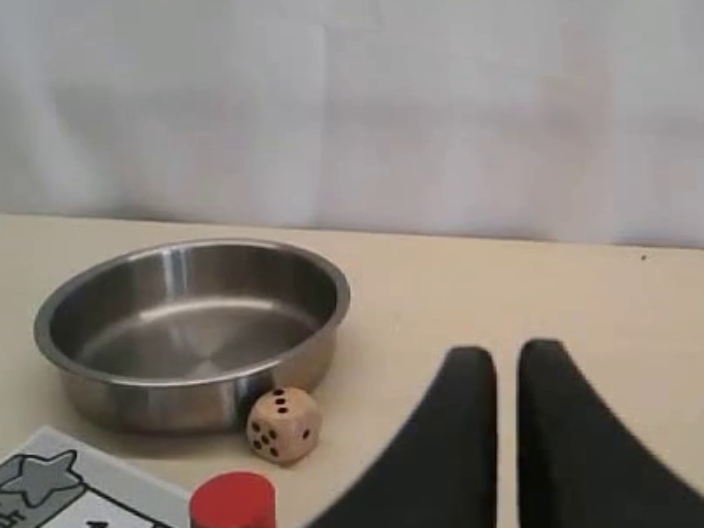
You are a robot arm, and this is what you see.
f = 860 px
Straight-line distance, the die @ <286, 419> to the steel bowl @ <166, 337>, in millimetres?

~159mm

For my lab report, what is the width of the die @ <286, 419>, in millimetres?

~38mm

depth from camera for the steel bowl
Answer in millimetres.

~562mm

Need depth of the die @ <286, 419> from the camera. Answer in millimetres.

~443mm

